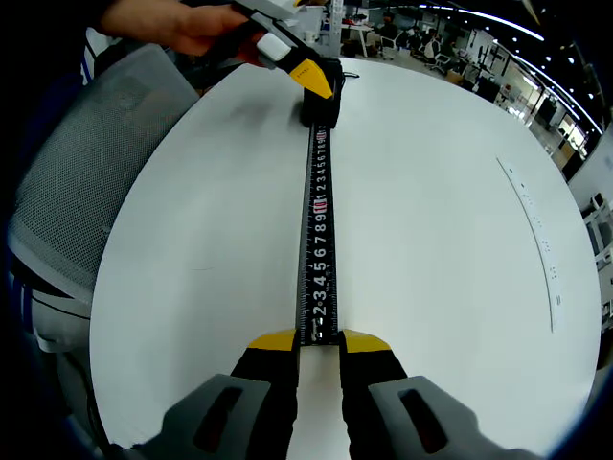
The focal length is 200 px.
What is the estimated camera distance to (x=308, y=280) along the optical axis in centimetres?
12.9

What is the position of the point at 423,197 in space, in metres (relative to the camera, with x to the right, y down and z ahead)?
(0.108, -0.037, 0.180)

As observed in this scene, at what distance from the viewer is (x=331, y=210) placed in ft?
0.515

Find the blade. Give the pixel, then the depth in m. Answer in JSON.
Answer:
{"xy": [319, 220], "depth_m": 0.153}

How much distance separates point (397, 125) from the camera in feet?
0.794

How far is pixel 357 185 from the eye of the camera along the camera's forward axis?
7.28 inches

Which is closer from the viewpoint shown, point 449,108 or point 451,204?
point 451,204

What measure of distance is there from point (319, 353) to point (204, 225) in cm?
14.1

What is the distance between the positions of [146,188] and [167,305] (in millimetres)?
164

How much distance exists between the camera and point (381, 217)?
16.9 centimetres

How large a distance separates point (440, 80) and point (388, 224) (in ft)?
2.144

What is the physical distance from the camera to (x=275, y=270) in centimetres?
14.7

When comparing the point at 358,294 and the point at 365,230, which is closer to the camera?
the point at 358,294

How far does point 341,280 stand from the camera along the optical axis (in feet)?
0.472

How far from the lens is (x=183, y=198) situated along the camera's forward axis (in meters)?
0.179

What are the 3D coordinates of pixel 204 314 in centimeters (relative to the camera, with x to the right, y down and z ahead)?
(-8.3, 6.0, 12.9)

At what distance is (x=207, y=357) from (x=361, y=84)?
0.468 metres
